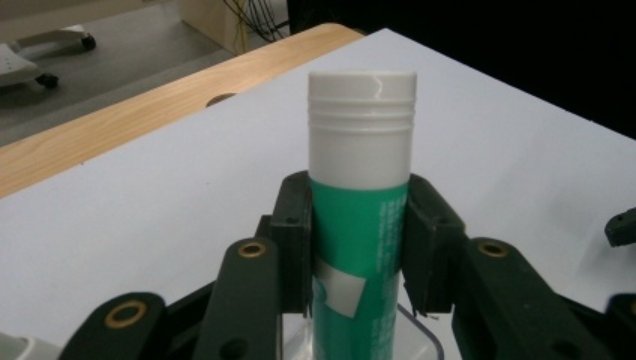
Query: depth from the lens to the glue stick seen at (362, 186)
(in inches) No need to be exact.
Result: That's 3 inches.
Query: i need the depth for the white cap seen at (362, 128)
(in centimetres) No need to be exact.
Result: 8 centimetres or so.
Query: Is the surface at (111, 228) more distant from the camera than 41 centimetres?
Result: No.
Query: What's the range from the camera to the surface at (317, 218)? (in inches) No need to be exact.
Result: I'd say 3 inches.
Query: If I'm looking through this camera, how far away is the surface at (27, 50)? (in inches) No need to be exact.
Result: 61 inches or so.
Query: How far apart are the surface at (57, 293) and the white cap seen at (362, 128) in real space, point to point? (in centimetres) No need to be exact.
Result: approx 23 centimetres
